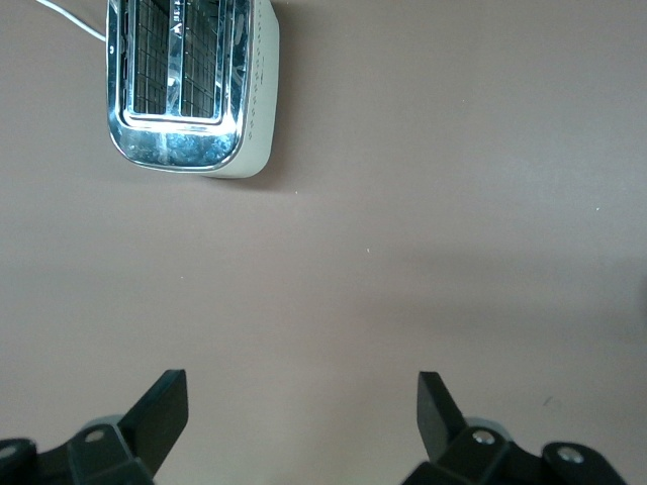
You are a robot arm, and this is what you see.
Order the surface at (239, 441) and the surface at (565, 146) by distance to the camera: which is closest? the surface at (565, 146)
How far is the surface at (571, 177) to the surface at (52, 139)? about 31.2 inches
What's the depth of the surface at (438, 76) in this frame? about 22.2 inches
I need the actual distance from the surface at (239, 441) to the surface at (438, 76), not the on-screen one. about 25.9 inches
How much distance separates the camera from the surface at (52, 139)? about 23.8 inches
The surface at (488, 197) closer than 31 inches to the lens? yes
Tell me how far into the scene the surface at (342, 400) sits, measured from the camera. about 25.1 inches
